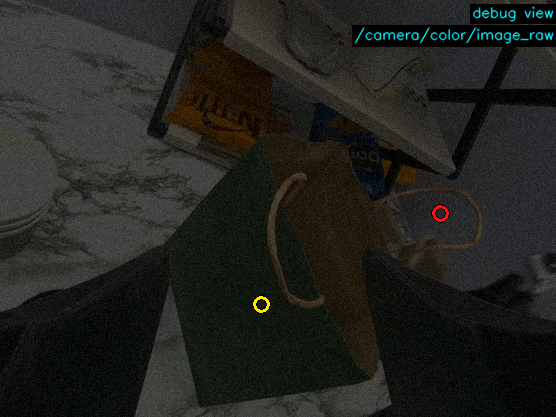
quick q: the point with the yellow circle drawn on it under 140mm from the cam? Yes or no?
No
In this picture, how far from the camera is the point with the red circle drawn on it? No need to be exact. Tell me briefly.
Roughly 863mm.
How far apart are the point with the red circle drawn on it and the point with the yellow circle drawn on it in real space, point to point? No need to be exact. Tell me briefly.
About 707mm.
